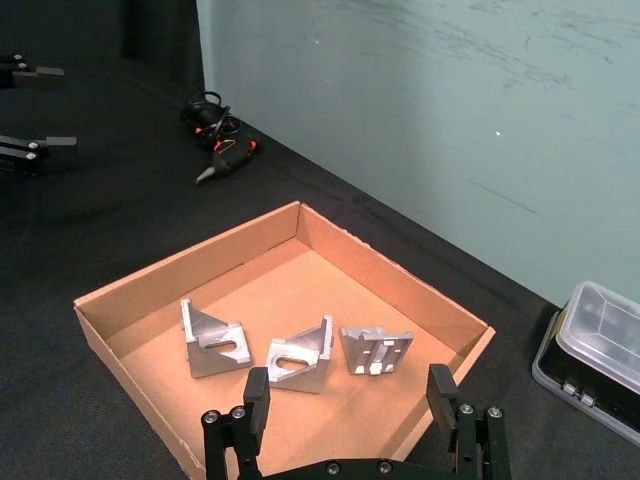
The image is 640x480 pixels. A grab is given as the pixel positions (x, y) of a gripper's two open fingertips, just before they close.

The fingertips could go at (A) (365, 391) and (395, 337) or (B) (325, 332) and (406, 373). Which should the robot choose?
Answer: A

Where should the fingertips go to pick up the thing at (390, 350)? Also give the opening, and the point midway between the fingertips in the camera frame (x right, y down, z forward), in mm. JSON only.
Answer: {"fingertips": [[357, 317], [373, 393]], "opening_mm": 63, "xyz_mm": [33, 79, 280]}

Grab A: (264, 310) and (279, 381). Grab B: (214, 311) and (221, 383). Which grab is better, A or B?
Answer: B

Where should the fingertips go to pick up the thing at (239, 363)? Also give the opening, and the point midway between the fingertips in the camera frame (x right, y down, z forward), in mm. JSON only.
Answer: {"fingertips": [[204, 403], [214, 299]], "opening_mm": 82, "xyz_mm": [-73, 70, 262]}

